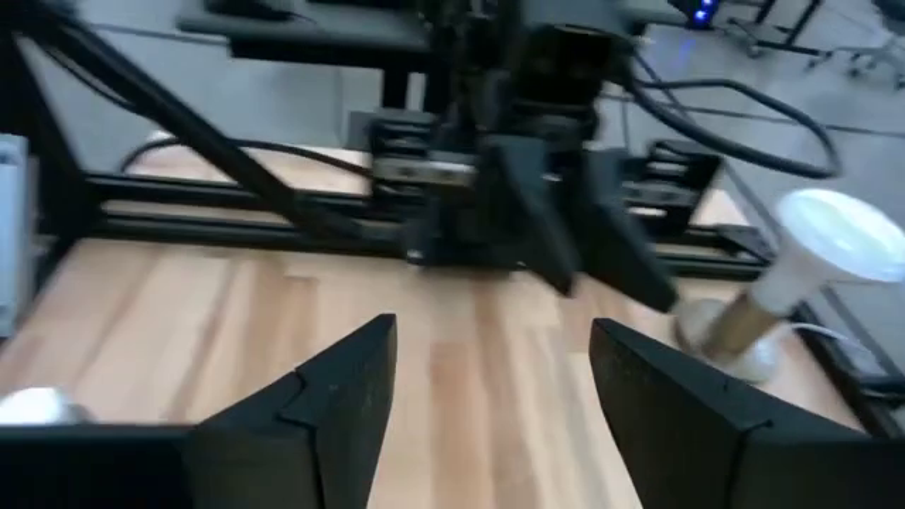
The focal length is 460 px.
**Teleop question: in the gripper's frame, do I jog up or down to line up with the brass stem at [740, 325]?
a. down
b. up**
a

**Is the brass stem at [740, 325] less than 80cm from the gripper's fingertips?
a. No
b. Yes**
b

